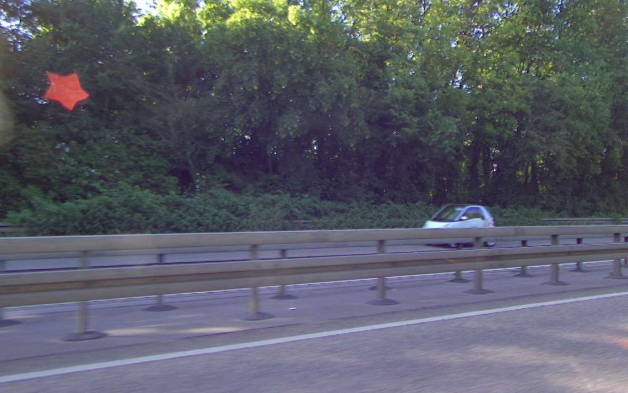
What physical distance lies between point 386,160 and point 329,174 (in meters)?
3.31

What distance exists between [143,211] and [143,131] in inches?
181

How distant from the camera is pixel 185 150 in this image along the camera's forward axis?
73.5ft

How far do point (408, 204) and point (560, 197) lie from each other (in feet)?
53.0

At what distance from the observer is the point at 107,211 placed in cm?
1802

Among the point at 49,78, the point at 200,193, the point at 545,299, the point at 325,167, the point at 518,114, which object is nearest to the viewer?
the point at 545,299

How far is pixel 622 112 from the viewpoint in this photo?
3908 centimetres

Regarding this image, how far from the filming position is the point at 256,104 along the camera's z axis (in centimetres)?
2289

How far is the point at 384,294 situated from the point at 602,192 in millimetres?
36967

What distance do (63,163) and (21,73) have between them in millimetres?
6267

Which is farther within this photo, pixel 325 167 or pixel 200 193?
pixel 325 167

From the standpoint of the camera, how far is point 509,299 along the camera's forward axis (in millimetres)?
7265

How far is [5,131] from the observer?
19.9 meters

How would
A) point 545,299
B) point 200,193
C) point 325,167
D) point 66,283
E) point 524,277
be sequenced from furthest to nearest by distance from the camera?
1. point 325,167
2. point 200,193
3. point 524,277
4. point 545,299
5. point 66,283

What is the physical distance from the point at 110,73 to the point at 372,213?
13.6m

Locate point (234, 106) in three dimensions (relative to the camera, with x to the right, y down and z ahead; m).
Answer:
(-3.74, -4.08, 24.66)

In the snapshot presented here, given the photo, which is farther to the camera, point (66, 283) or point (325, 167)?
point (325, 167)

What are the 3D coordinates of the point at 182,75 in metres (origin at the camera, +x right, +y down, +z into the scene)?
(-8.54, -7.56, 34.11)

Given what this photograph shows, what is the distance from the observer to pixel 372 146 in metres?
27.1

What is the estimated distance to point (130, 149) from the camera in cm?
2178

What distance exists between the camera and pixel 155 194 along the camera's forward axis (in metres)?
22.3

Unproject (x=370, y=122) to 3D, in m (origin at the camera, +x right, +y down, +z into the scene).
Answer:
(3.00, -3.76, 27.64)
